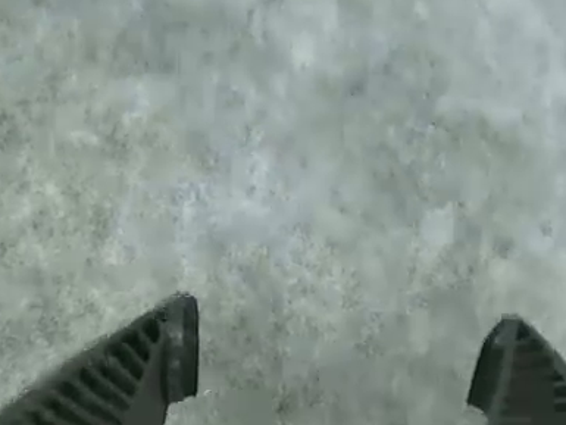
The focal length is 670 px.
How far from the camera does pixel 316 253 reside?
17.3 cm

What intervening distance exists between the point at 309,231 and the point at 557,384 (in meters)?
0.080

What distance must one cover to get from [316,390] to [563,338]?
2.87 inches

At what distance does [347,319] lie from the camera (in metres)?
0.175

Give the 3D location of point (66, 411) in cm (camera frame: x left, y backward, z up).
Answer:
(3.1, -9.4, -2.8)

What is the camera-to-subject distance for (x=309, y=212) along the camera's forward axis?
0.173 m

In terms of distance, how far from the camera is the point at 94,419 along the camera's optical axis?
94mm

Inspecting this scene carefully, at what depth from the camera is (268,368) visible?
168mm

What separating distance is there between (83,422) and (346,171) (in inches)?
4.06

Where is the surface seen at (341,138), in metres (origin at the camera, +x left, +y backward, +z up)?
(-0.015, -0.177, 0.019)

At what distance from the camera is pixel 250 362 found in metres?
0.166

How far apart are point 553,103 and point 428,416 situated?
95 millimetres

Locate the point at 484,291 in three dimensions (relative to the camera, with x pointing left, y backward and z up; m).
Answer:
(-0.054, -0.188, -0.021)

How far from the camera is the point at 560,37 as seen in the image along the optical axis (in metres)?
0.201

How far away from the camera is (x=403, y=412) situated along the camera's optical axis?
7.04 inches

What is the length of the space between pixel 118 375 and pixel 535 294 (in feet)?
0.426

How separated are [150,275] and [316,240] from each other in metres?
0.043

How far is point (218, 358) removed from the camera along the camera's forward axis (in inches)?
6.50
